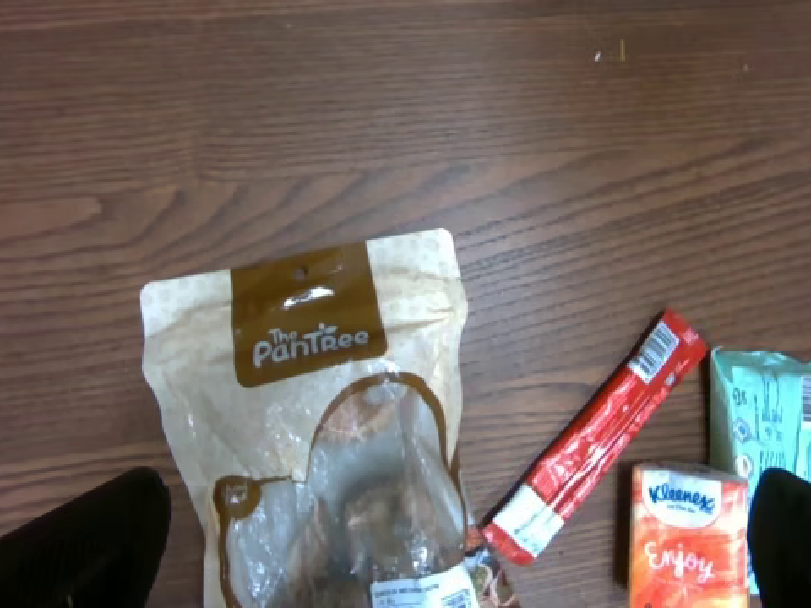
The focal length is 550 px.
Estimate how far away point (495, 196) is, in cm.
30.2
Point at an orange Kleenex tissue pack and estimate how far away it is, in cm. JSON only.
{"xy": [688, 526], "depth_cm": 26.7}
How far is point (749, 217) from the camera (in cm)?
32.5
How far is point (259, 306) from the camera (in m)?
0.265
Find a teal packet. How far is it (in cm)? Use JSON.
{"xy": [774, 404], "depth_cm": 29.5}
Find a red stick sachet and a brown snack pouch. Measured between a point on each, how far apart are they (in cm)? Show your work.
Red stick sachet: at (568, 472), depth ~ 28.6 cm
Brown snack pouch: at (301, 357), depth ~ 25.4 cm
Offset in the image plane ~ 14.5 cm
Depth offset = 28.6 - 25.4 = 3.2 cm
Straight-line distance = sqrt(offset in the image plane**2 + depth offset**2) = sqrt(14.5**2 + 3.2**2) = 14.8 cm
